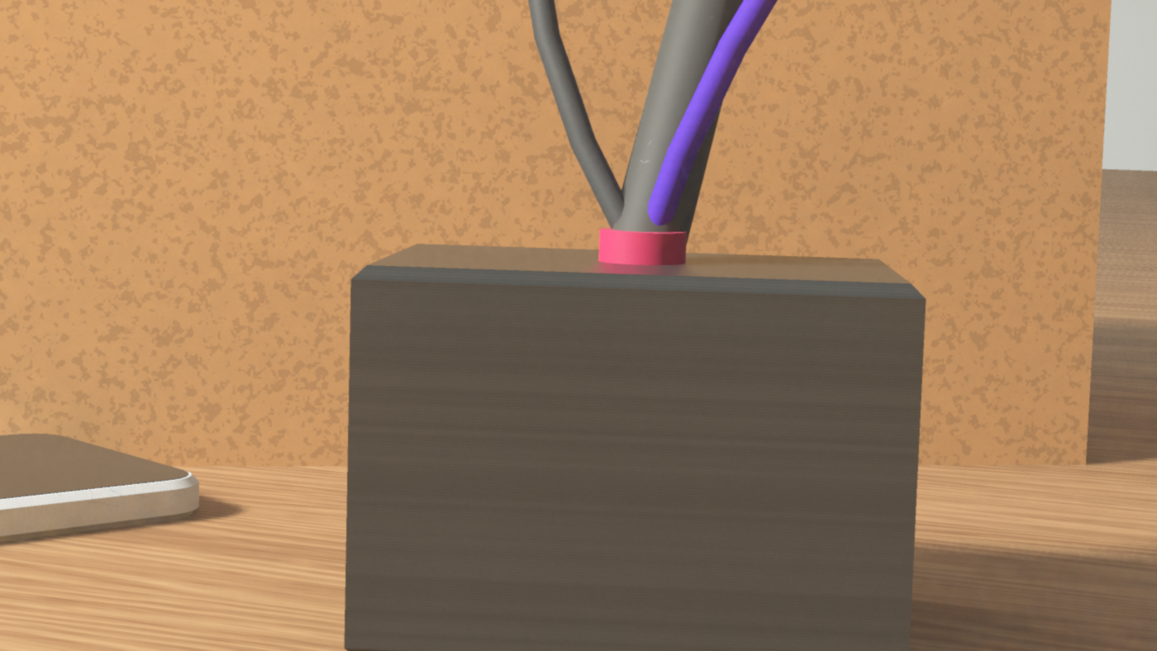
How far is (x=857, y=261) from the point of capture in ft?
1.107

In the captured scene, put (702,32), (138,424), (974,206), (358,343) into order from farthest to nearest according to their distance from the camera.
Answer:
(974,206)
(138,424)
(702,32)
(358,343)

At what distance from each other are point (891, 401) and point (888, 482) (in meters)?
0.012

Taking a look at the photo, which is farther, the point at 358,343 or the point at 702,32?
the point at 702,32

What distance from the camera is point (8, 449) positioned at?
428mm

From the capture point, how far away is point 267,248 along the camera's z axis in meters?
0.459

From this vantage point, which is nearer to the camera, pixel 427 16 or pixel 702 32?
pixel 702 32

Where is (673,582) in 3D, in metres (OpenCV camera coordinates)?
(0.014, 0.038, 0.297)

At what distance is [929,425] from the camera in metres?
0.492

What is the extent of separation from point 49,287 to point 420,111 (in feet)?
0.303

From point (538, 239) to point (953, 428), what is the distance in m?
0.113

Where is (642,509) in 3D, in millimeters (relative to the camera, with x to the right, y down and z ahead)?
(9, 27, 296)

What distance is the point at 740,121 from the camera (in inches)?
18.72

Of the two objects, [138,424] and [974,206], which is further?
[974,206]

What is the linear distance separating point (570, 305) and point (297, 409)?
18.3 centimetres

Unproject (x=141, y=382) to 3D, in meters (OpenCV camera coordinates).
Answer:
(-0.099, 0.013, 0.457)

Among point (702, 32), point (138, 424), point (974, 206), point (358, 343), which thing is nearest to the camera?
point (358, 343)

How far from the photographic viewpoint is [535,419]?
29.6cm

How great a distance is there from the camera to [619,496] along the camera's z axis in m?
0.296

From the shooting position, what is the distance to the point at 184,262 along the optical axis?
45.6 centimetres

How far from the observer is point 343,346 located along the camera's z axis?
1.524ft

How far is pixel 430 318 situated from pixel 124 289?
0.179m

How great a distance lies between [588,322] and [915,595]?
0.097m
